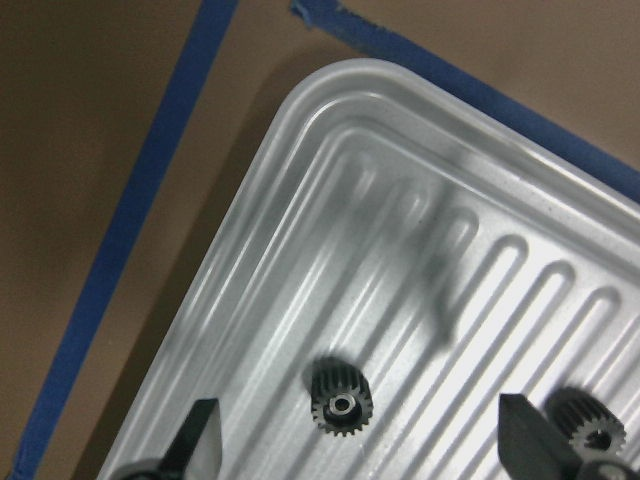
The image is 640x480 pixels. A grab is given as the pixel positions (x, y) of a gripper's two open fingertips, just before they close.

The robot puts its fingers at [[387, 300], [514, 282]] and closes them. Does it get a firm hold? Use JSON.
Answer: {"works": false, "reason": "misses"}

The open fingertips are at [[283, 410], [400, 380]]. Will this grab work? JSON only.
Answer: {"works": true}

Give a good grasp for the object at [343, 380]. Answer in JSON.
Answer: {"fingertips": [[281, 401], [401, 390]]}

